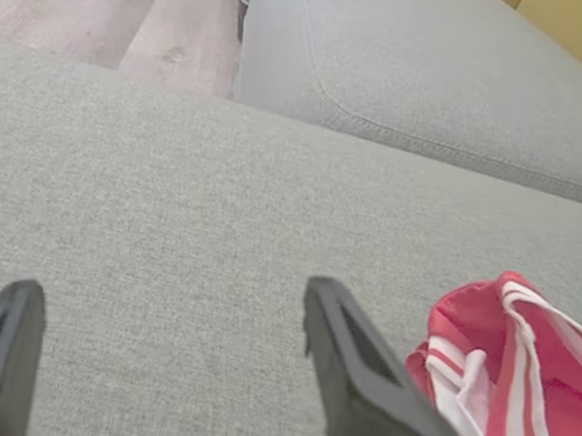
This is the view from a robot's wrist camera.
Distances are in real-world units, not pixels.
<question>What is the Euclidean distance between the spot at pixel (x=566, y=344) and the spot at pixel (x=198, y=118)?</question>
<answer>272mm</answer>
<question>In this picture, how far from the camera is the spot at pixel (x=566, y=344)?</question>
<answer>267mm</answer>
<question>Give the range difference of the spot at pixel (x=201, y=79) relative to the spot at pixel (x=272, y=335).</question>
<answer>1290mm</answer>
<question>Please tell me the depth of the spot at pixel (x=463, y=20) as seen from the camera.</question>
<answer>1135mm</answer>
